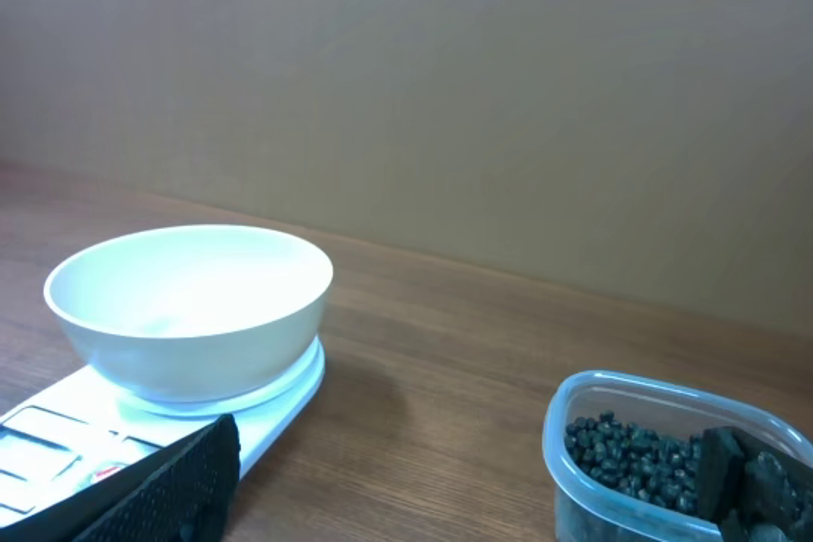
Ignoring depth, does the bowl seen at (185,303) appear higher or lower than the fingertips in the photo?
The bowl seen at (185,303) is higher in the photo.
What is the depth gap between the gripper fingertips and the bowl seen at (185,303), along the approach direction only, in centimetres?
Looks like 26.6 centimeters.
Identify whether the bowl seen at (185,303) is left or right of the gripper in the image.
Left!
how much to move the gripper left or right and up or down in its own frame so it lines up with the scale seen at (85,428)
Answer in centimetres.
Move 24.0 centimeters left and 13.9 centimeters down.
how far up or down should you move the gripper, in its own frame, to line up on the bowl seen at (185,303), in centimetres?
It's 11.3 centimeters down in the gripper's frame.
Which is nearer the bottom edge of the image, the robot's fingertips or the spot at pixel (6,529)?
The spot at pixel (6,529) is closer to the bottom edge than the robot's fingertips.
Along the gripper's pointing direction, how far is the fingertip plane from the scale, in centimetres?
15.5 centimeters from the fingertips.
